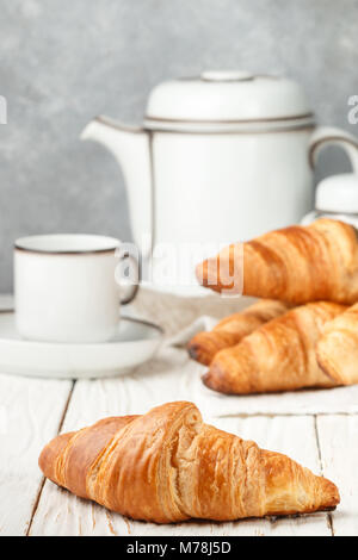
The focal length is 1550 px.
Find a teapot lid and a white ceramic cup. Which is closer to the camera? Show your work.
Teapot lid: at (227, 103), depth: about 103.4 cm
White ceramic cup: at (68, 287), depth: about 93.2 cm
Compare the depths: 93.2 < 103.4
Closer: white ceramic cup
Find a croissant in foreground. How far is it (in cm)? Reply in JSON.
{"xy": [180, 471], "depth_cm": 73.8}
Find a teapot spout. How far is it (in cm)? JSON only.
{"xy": [131, 170], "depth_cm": 107.6}
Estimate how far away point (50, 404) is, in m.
0.895
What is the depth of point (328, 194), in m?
1.012
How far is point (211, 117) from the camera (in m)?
1.034
